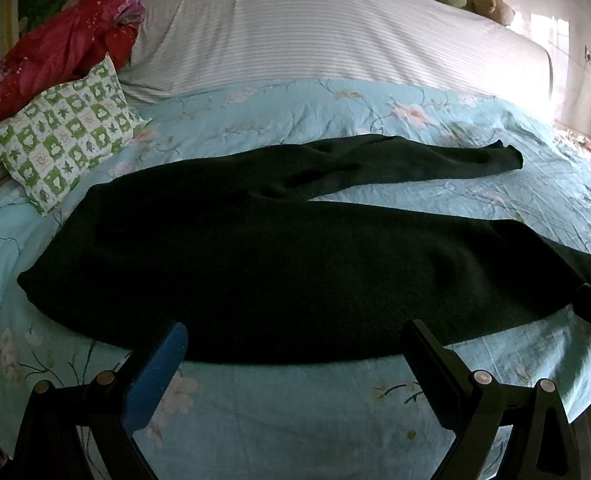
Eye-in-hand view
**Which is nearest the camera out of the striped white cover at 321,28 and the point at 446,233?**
Weighing the striped white cover at 321,28 against the point at 446,233 for camera distance, the nearer is the point at 446,233.

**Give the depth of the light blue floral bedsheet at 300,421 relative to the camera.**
Seen from the camera, the light blue floral bedsheet at 300,421 lies at a depth of 12.3 cm.

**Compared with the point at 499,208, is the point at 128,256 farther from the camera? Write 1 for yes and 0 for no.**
0

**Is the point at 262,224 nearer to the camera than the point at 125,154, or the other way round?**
Measured from the camera, the closer of the point at 125,154 and the point at 262,224 is the point at 262,224.

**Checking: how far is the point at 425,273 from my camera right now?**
The image puts the point at 425,273 at a depth of 19.3 cm.

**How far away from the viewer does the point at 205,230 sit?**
The point at 205,230 has a depth from the camera of 22.9 cm.

